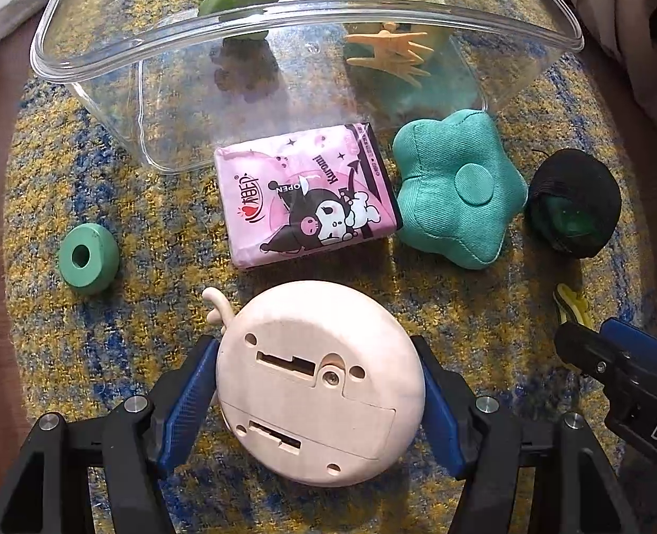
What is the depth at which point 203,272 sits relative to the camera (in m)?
0.137

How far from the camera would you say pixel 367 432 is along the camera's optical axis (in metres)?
0.082

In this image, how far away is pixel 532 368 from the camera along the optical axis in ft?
0.511

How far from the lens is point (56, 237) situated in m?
0.124

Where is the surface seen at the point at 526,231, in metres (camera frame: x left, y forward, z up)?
(-0.116, 0.163, 0.019)

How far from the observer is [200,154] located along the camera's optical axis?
0.141 m

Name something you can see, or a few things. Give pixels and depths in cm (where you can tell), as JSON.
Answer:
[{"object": "pink Kuromi tissue pack", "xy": [306, 192], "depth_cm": 12.2}, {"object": "green ring", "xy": [88, 258]}, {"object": "clear plastic box", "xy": [304, 31]}, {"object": "teal star cushion", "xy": [459, 187], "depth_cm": 13.4}, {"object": "black-covered green ball", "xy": [573, 203], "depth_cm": 12.5}, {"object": "orange hair clip", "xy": [391, 50]}]

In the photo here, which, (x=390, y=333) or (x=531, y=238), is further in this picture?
(x=531, y=238)

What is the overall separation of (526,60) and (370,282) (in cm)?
12.8

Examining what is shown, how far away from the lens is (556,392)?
157 millimetres

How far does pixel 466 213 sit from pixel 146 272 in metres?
0.147

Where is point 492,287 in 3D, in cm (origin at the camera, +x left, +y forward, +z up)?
(-8.7, 15.6, -1.2)

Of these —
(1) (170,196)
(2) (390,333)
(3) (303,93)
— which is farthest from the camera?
(1) (170,196)

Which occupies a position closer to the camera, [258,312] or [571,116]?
[258,312]

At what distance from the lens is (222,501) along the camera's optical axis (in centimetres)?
12.4

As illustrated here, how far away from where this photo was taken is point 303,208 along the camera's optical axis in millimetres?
122

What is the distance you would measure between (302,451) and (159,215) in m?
0.117

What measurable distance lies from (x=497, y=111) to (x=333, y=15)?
0.154m
